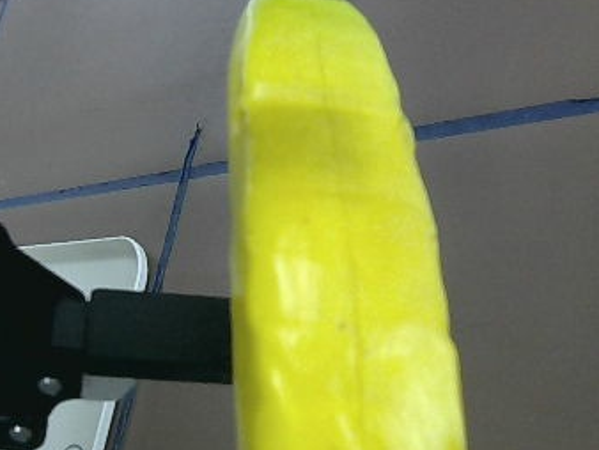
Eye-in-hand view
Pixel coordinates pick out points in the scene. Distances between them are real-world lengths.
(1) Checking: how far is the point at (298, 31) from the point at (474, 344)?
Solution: Around 283 mm.
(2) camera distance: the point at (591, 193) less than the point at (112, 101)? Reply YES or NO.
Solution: YES.
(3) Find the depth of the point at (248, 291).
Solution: Estimated at 120 mm.
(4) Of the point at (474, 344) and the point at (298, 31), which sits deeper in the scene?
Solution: The point at (474, 344) is the more distant one.
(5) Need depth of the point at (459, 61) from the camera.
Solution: About 482 mm.
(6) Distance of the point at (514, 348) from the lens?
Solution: Its depth is about 389 mm.
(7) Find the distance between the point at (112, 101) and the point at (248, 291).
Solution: Roughly 624 mm.
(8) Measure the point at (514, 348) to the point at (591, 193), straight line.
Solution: 81 mm
